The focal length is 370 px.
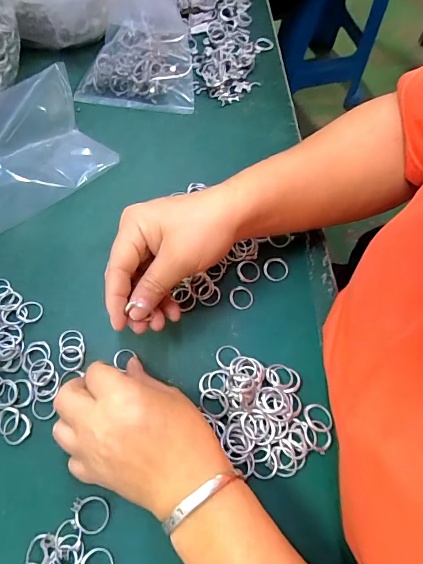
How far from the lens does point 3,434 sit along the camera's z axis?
28.0cm

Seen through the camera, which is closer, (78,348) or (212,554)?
(212,554)

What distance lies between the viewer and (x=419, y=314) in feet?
0.716

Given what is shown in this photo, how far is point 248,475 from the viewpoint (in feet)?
0.937

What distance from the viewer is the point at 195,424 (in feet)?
0.798

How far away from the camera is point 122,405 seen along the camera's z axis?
0.231 meters

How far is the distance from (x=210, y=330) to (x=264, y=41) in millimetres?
384

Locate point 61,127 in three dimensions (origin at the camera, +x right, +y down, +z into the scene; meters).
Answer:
(-0.176, -0.179, 0.399)

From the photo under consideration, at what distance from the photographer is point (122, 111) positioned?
42.8cm

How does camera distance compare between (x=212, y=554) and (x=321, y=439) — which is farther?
(x=321, y=439)

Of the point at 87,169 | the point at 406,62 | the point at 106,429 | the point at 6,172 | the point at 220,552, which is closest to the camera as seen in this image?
the point at 220,552

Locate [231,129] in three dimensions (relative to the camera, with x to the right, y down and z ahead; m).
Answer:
(0.018, -0.179, 0.434)

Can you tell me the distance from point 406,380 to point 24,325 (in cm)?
28.5

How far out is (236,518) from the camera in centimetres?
21.9

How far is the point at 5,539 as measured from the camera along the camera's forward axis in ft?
0.857

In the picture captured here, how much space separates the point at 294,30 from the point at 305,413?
3.832 ft

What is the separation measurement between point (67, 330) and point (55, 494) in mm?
124

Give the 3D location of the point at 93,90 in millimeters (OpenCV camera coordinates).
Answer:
(-148, -234, 425)

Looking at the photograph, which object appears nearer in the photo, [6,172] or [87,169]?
[6,172]

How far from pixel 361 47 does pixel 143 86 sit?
1.023 m

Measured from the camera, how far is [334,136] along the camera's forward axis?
30.8 cm

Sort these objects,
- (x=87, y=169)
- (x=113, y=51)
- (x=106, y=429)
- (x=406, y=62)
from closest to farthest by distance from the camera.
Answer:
(x=106, y=429) → (x=87, y=169) → (x=113, y=51) → (x=406, y=62)

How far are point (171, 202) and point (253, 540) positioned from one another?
0.206 meters
